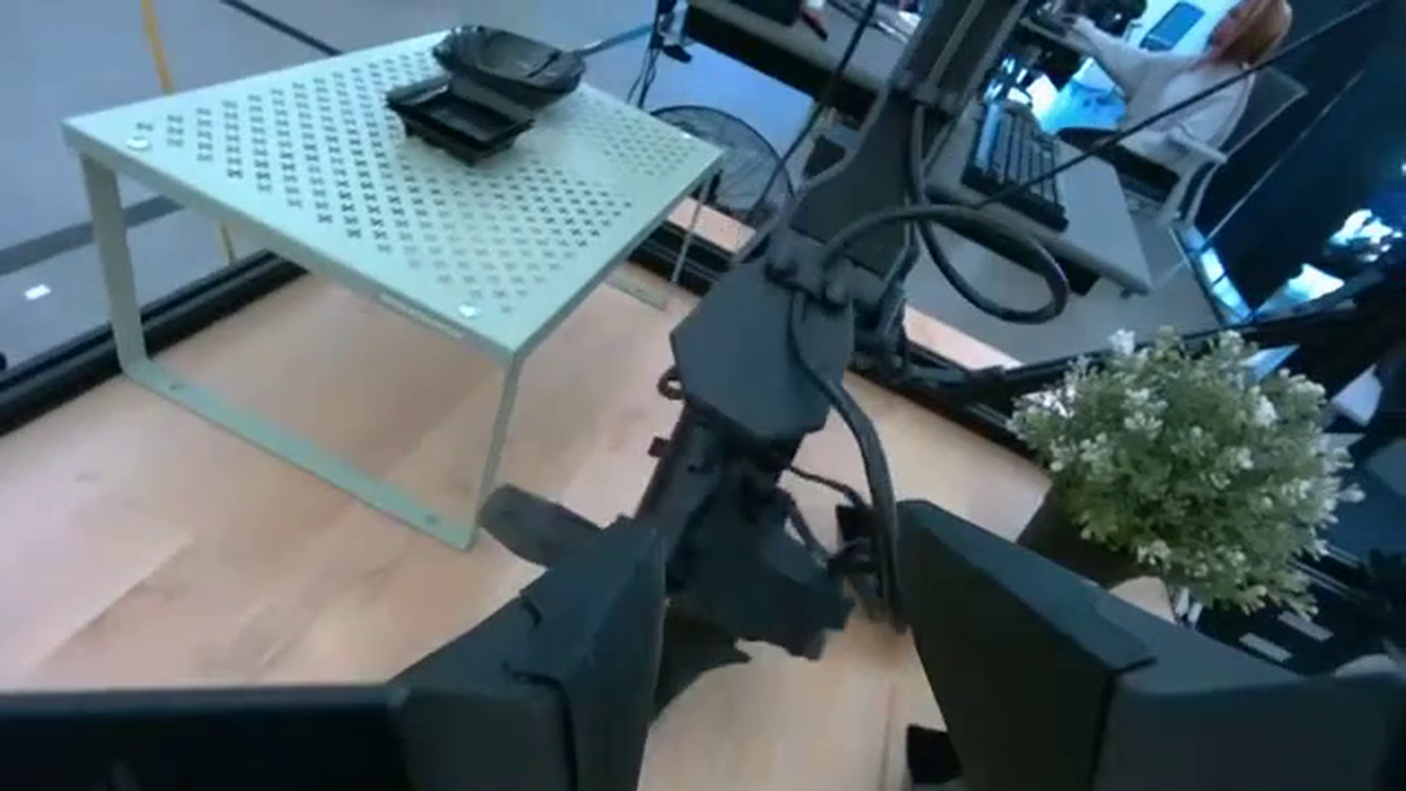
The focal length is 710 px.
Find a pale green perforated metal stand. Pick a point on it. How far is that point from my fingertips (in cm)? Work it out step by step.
Where the fingertips would meet: pixel (774, 527), depth ≈ 11.0 cm
Pale green perforated metal stand: pixel (480, 244), depth ≈ 35.2 cm
Ahead = object depth − fingertip depth = 35.2 − 11.0 = 24.2 cm
Right of the fingertips ≈ -12.3 cm
Down from the fingertips ≈ -9.7 cm
Total distance = √(ahead² + right² + down²) = √(24.2² + (-12.3)² + (-9.7)²) = 28.8 cm
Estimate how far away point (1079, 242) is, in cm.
96.1
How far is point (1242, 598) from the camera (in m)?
0.403
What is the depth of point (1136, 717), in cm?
5.5
